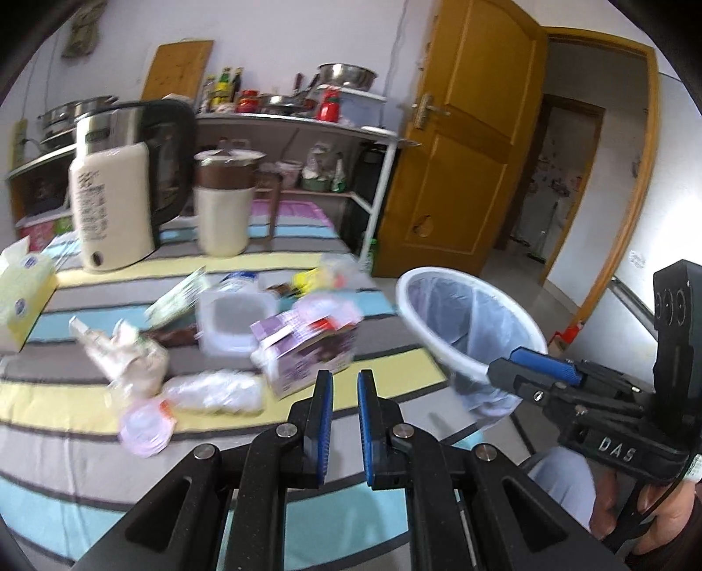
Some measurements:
(1) Work out how far the wooden door at pixel (461, 154) is from the camera's viewpoint. No need to be exact. Tell me briefly.
Solution: Somewhere near 1106 mm.
(2) Work out how far the white lined bin at pixel (439, 281) is from the camera's viewpoint. No need to be exact. Tell me briefly.
Solution: Somewhere near 443 mm.
(3) Work out how far the crumpled bag at pixel (127, 356) is from the camera's viewpoint. No need to be exact. Tell me briefly.
Solution: Somewhere near 129 mm.
(4) Work out how far the pink lid at pixel (147, 428) is from the camera's viewpoint. No need to be exact. Tell me briefly.
Solution: Somewhere near 135 mm.
(5) Work out how far the purple carton at pixel (307, 347) is from the camera's viewpoint. No need to be exact. Tell me briefly.
Solution: Somewhere near 178 mm.
(6) Work out how far the cream canister at pixel (224, 202) is from the camera's viewpoint. No need to be exact. Tell me briefly.
Solution: Somewhere near 286 mm.
